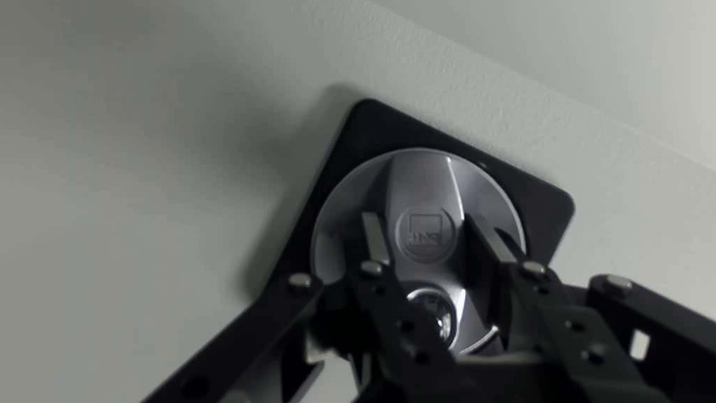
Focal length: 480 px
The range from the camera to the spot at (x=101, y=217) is 221 millimeters.
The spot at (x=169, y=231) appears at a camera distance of 225 millimeters.
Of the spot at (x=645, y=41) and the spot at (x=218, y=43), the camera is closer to the spot at (x=218, y=43).
